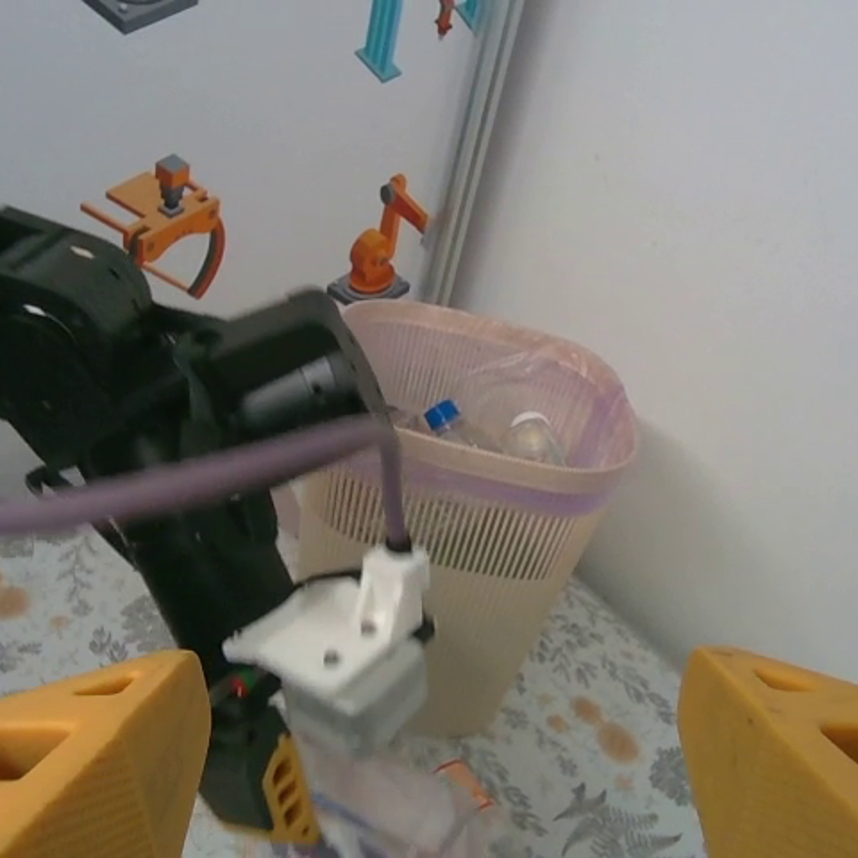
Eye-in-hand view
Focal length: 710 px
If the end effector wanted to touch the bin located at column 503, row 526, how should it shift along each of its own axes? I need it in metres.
Go 0.04 m to the right, 0.20 m down and 0.34 m forward.

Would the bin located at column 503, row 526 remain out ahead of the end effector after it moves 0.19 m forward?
Yes.

